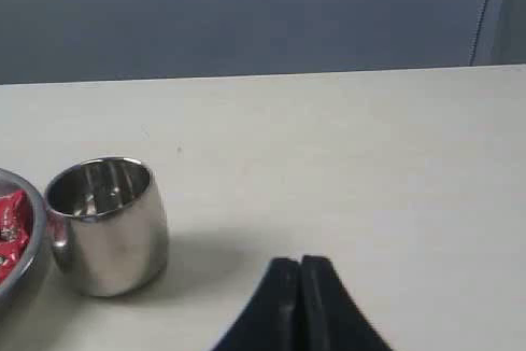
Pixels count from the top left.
Seen from the wrist camera, the cup is offset from the fingertips by twelve centimetres left.
The approach-axis offset between the TCP and the cup is nineteen centimetres.
